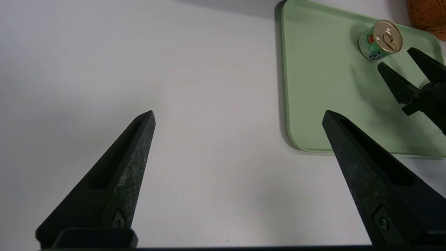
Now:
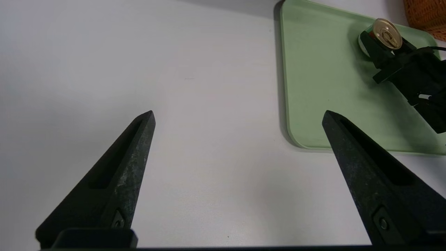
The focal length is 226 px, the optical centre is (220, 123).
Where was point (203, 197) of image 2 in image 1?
[202, 200]
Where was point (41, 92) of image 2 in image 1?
[41, 94]
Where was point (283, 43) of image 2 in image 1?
[284, 44]
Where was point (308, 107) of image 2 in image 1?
[309, 109]
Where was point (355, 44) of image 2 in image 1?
[356, 47]
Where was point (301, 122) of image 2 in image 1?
[302, 125]
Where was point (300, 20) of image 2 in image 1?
[302, 21]
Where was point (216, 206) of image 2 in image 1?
[215, 209]
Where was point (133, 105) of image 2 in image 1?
[133, 108]
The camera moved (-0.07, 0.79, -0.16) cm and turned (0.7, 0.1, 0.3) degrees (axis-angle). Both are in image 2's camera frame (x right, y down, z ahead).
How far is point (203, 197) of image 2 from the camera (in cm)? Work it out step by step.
Match in image 1: (202, 200)
Lens distortion: small
Without the rotation = (202, 200) rotated by (-0.7, -0.1, -0.3) degrees = (202, 203)
Shift in y = 203 - 197 = 6 px, too small to triangulate
Estimated depth ≈ 28.9 cm
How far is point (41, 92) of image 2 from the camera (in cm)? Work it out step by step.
Match in image 1: (41, 94)
Lens distortion: small
Without the rotation = (41, 94) rotated by (-0.7, -0.1, -0.3) degrees = (40, 98)
Shift in y = 98 - 92 = 6 px, too small to triangulate
Estimated depth ≈ 26.6 cm
